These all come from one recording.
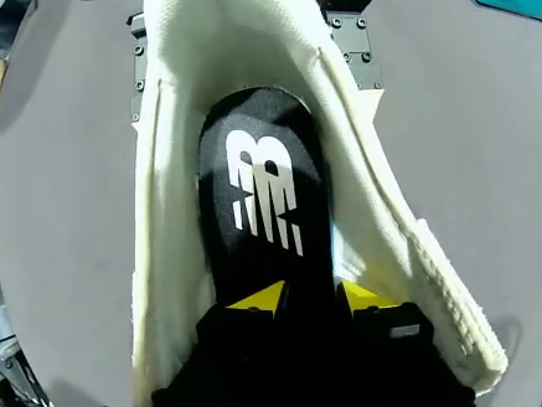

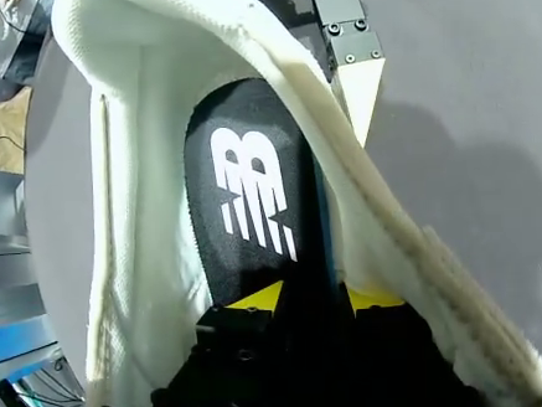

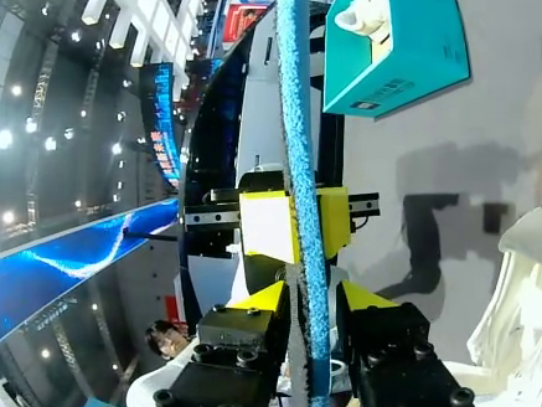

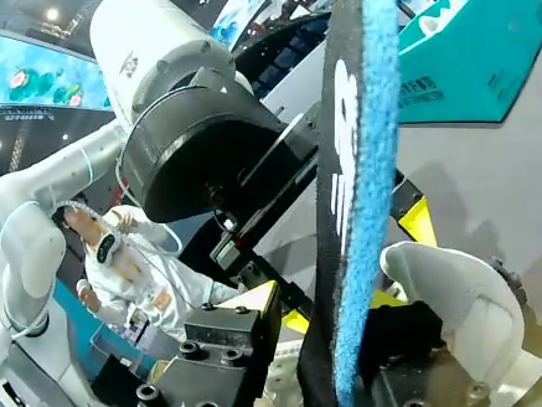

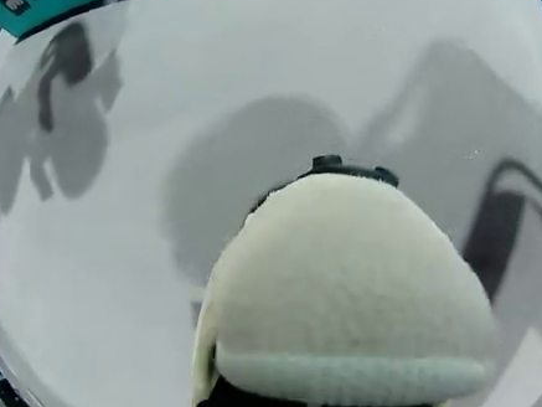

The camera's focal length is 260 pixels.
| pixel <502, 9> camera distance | 121 mm |
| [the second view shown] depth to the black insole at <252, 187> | 116 mm |
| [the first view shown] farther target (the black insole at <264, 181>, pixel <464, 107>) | pixel <464, 107> |
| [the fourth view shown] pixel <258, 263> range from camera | 182 mm |
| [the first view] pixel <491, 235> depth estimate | 143 mm |
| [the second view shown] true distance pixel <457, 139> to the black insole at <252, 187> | 112 mm |
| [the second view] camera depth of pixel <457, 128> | 114 mm |
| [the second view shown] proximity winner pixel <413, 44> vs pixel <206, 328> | pixel <206, 328> |
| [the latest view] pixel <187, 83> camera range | 154 mm |
